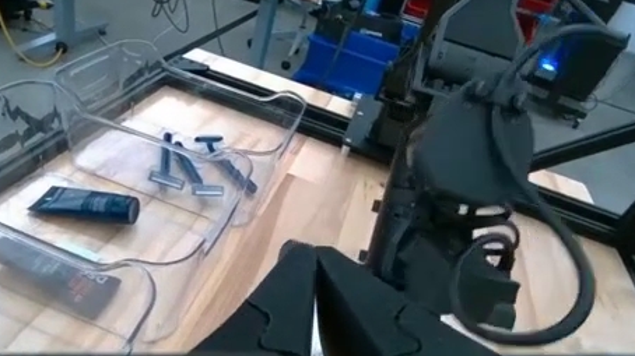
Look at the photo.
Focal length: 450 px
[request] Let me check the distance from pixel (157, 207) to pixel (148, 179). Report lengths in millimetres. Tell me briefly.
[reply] The vector from pixel (157, 207) to pixel (148, 179) has a length of 49 millimetres.
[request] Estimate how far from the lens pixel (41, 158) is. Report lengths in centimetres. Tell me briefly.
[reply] Pixel (41, 158) lies at roughly 47.7 centimetres from the camera.
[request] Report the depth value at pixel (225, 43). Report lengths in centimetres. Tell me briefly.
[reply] From the lens, pixel (225, 43) is about 316.2 centimetres away.
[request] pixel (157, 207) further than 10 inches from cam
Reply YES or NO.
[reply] YES
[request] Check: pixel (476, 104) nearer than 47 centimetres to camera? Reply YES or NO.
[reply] YES
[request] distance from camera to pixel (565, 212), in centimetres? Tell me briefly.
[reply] Measured from the camera, pixel (565, 212) is 69.2 centimetres away.
